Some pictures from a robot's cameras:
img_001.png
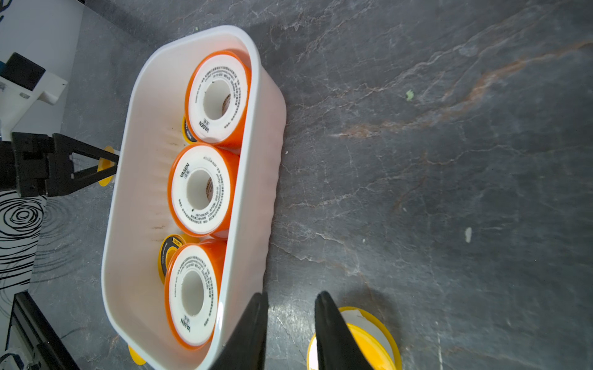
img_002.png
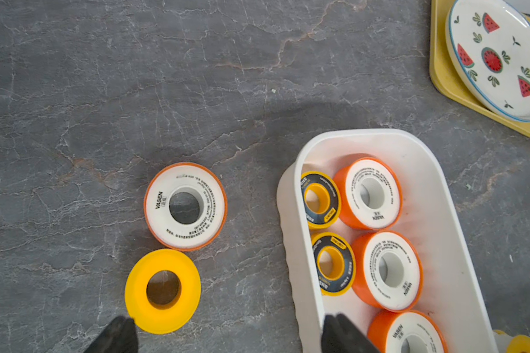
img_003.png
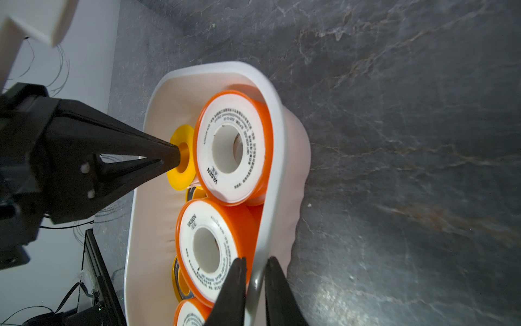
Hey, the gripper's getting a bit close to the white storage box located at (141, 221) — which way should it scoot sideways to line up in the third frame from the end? left
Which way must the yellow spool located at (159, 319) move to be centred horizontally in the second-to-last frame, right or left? right
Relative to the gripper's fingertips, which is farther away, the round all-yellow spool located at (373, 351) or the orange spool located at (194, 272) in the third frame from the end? the orange spool
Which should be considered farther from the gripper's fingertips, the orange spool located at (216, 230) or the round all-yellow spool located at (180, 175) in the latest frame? the round all-yellow spool
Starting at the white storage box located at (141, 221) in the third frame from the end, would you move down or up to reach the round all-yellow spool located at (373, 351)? down
